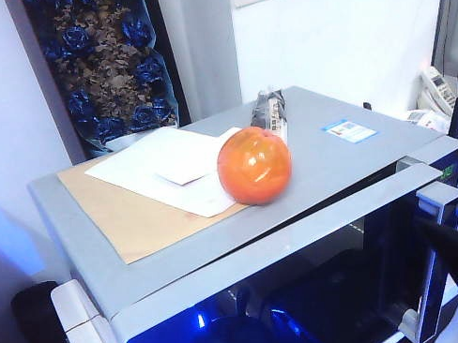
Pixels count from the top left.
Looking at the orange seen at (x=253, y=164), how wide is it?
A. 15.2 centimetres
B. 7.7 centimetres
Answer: B
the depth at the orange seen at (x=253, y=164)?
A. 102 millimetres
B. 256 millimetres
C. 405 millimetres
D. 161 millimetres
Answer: C
